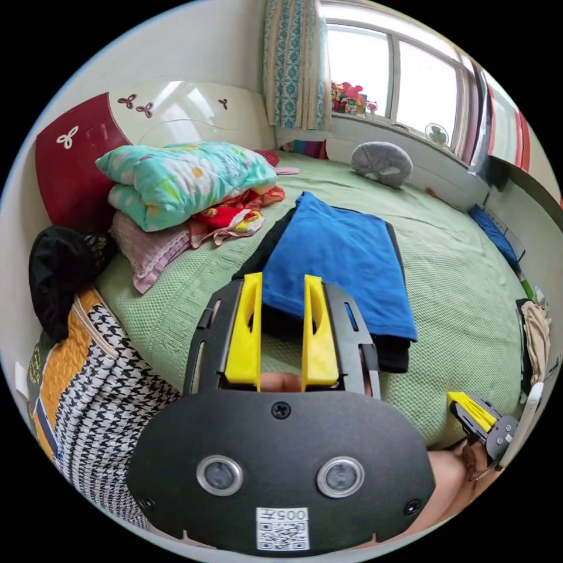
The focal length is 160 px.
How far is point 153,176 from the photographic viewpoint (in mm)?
215

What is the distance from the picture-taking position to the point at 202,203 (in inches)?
13.01

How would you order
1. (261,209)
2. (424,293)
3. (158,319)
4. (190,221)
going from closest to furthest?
(158,319) → (424,293) → (190,221) → (261,209)

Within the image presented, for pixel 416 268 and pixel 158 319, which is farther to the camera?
pixel 416 268

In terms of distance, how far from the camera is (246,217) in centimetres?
44.7

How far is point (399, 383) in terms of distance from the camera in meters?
0.21

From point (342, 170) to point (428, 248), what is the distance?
983mm

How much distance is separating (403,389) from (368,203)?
27.34 inches

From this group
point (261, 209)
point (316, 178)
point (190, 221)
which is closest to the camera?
point (190, 221)

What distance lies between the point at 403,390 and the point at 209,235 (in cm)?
54.4

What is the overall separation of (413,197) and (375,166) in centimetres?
35.5

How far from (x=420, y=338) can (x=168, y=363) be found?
487 millimetres

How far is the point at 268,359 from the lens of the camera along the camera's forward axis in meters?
0.24

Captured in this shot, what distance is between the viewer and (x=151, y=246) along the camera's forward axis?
0.981 feet

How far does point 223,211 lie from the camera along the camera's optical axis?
40.8 centimetres

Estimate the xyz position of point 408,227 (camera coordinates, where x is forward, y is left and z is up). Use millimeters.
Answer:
(500, -478, 226)

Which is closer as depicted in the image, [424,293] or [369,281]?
[369,281]

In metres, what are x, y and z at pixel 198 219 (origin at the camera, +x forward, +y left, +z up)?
(0.385, 0.227, 0.177)

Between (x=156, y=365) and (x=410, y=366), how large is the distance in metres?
0.48

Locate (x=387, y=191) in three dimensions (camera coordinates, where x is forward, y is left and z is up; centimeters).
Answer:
(82.8, -66.3, 60.5)

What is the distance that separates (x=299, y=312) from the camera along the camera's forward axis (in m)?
0.22

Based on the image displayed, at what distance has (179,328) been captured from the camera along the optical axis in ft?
0.85

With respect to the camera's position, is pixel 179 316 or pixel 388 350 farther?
pixel 179 316
